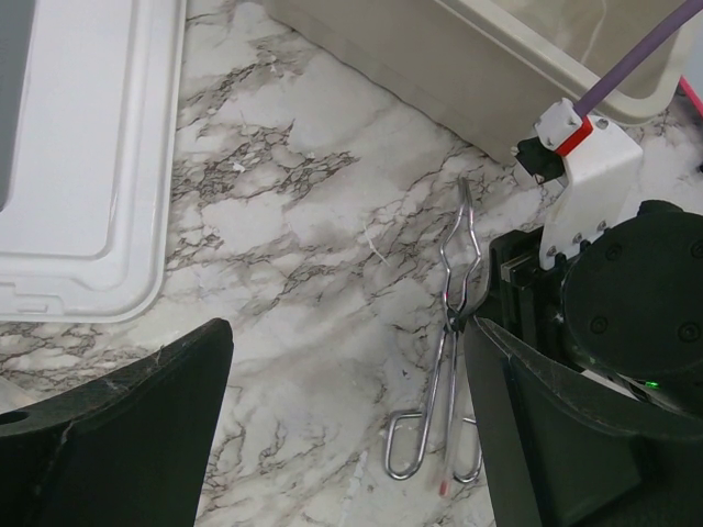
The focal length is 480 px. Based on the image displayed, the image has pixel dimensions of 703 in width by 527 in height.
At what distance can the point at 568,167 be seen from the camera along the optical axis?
0.223 meters

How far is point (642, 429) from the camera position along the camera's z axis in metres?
0.061

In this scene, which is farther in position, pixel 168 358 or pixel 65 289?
pixel 65 289

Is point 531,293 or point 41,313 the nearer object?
point 531,293

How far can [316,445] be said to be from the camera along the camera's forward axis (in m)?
0.333

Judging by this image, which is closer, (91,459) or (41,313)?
(91,459)

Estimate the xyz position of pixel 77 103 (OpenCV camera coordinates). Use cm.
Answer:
(-18.3, -10.7, 32.6)

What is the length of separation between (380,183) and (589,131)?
0.598 ft

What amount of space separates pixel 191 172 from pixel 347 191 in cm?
11.5

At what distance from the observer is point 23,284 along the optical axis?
300 mm

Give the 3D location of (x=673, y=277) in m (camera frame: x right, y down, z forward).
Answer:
(0.101, 0.004, 0.143)

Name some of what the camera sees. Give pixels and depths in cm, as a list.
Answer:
- white lid (35, 154): 31.4 cm

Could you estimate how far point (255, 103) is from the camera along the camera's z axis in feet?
1.204

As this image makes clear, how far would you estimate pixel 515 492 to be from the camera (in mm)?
99

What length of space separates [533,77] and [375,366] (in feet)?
0.720

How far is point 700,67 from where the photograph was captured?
0.429 meters

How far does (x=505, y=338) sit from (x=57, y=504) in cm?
9.6

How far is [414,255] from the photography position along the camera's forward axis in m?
0.373
